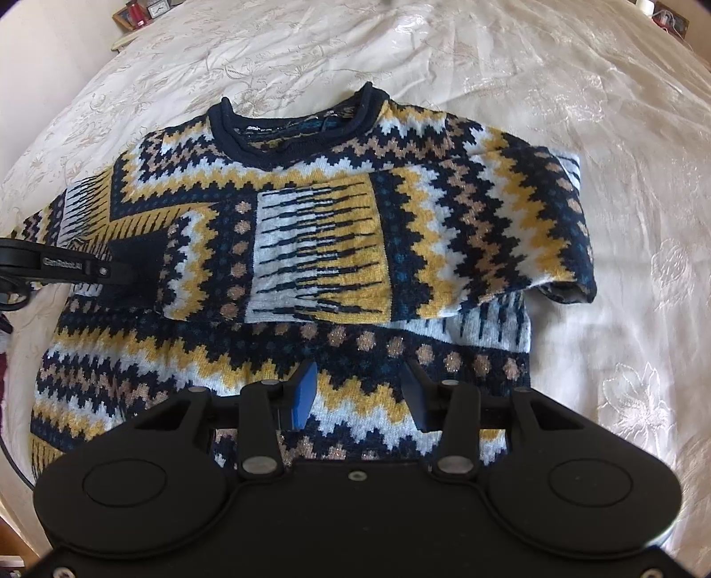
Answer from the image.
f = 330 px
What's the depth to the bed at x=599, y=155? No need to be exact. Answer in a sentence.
I'd say 21 cm.
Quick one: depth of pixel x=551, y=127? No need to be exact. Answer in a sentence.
The depth is 24 cm.
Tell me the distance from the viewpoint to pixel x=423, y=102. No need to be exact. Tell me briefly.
27 cm.
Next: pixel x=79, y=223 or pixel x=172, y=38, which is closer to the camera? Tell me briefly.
Pixel x=79, y=223, by the look of it.
